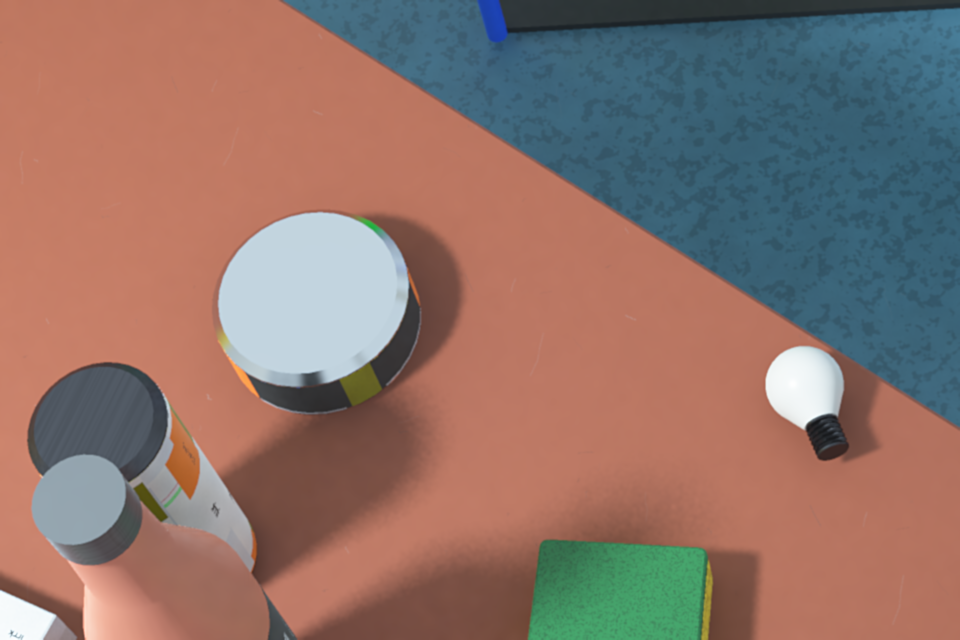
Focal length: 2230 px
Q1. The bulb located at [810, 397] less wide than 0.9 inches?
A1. No

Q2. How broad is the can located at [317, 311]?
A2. ~3.3 inches

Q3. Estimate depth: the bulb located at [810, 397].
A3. ~34.7 inches

